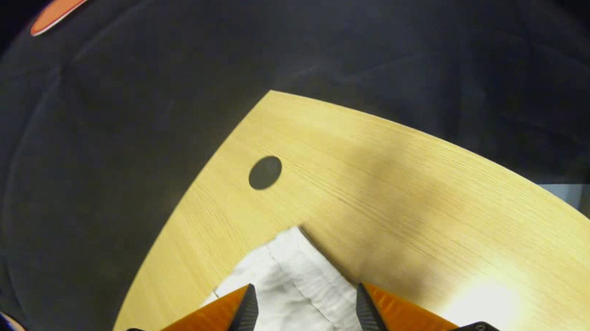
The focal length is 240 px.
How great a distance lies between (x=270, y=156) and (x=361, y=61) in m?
0.30

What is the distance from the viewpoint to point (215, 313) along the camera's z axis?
94mm

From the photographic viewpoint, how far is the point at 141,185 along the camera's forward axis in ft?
1.03

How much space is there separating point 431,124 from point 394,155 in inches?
16.38

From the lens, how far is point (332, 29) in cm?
36.7

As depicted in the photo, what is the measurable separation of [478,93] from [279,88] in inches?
20.42

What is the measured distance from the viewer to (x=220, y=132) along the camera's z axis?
39.3 cm

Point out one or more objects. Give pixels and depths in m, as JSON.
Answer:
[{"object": "trousers", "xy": [287, 330], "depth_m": 0.155}]

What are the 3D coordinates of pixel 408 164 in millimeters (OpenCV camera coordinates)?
(116, -4, 218)

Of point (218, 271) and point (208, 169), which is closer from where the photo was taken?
point (218, 271)

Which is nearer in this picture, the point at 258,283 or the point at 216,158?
the point at 258,283

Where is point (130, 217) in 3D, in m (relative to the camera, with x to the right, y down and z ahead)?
(-0.279, 0.090, 0.314)

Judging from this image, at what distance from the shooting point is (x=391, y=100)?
1.606 feet

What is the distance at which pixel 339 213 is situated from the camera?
22.3cm

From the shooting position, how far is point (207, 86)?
0.34 metres

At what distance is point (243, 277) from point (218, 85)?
323mm

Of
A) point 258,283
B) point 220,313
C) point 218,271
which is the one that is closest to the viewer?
point 220,313

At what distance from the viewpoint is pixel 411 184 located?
8.03 inches
